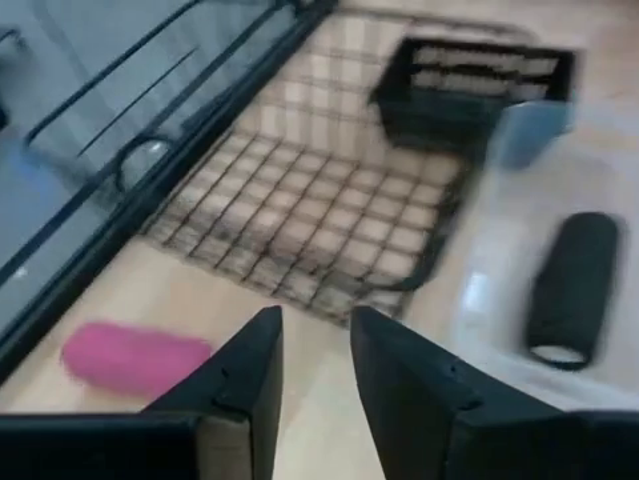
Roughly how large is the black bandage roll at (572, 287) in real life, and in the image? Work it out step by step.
Real size ≈ 10.2 cm
Endpoints: (553, 365), (591, 213)
Size in the image = sqrt((591 - 553)^2 + (365 - 213)^2) = 157 px
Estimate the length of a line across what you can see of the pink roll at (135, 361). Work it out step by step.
Real size ≈ 4.2 cm
Endpoints: (131, 393), (140, 327)
Size in the image = sqrt((140 - 131)^2 + (393 - 327)^2) = 67 px
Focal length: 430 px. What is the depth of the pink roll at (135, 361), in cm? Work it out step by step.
Distance = focal length * real size / size in the image = 430 * 4.2 / 67 = 27.0 cm
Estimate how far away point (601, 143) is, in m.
0.361
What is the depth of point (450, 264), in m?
0.316
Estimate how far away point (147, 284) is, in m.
0.352
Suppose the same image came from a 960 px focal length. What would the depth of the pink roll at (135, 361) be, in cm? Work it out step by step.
Distance = focal length * real size / size in the image = 960 * 4.2 / 67 = 60.2 cm
